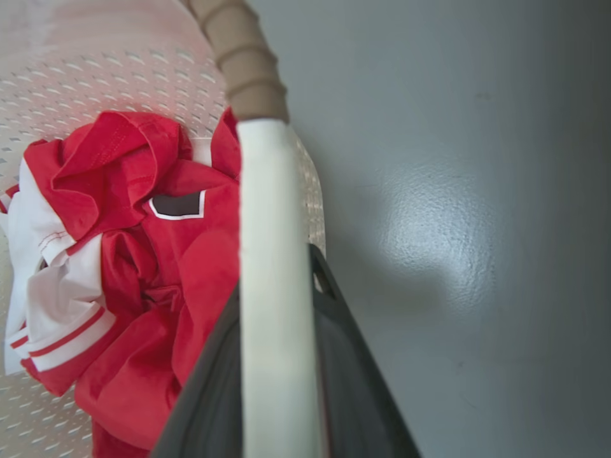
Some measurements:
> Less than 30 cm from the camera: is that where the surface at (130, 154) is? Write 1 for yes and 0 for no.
1
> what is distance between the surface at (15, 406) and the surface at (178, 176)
About 19.5 cm.
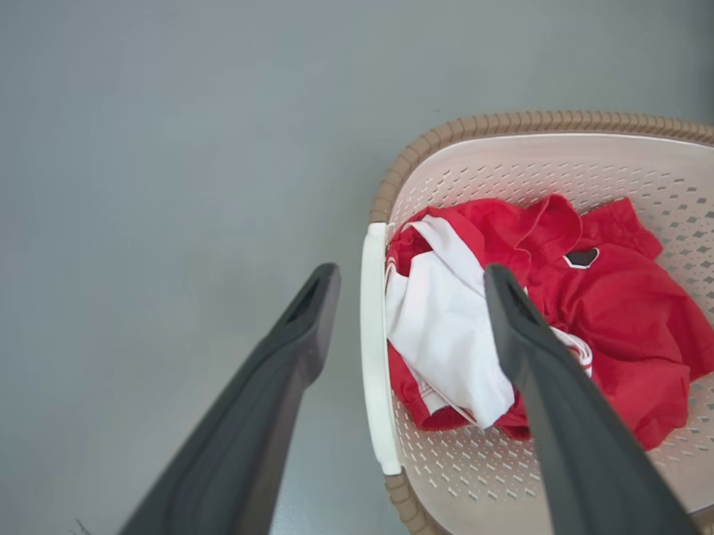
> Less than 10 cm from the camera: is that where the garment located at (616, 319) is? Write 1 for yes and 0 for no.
0
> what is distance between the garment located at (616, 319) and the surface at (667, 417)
About 7.3 cm.
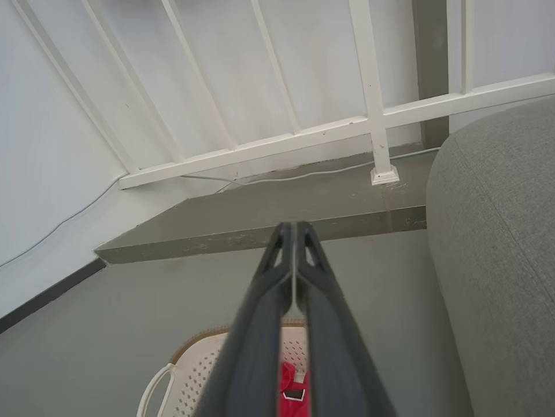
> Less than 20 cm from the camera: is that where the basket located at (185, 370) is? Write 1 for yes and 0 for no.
0
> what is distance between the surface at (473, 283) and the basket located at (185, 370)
About 44.0 cm.
